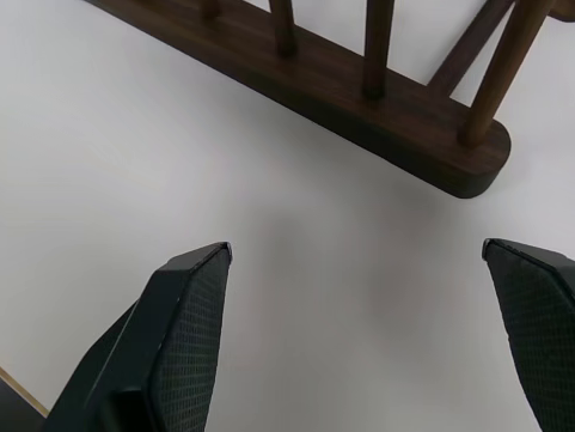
<question>For my depth test, please say which of the spot at pixel (291,55) and the spot at pixel (509,299) is the farther object.</question>
<answer>the spot at pixel (291,55)</answer>
<question>How far into the scene is the spot at pixel (282,224), counting from the camera?</question>
<answer>17.5 cm</answer>
<question>Would you say the spot at pixel (497,217) or the spot at pixel (532,300) is farther from the camera?</question>
<answer>the spot at pixel (497,217)</answer>
<question>How far into the scene is the spot at pixel (481,205), counting from the camera?</question>
<answer>17.1 cm</answer>
<question>What's the spatial distance between the spot at pixel (532,300) and the spot at pixel (282,224)?</question>
<answer>10.4 cm</answer>
<question>Would the spot at pixel (37,352) be more than 32 cm from the camera in this shot? Yes or no?</question>
<answer>no</answer>
<question>Checking: how far is the spot at pixel (497,217) from the spot at pixel (481,205)?</question>
<answer>0.7 cm</answer>
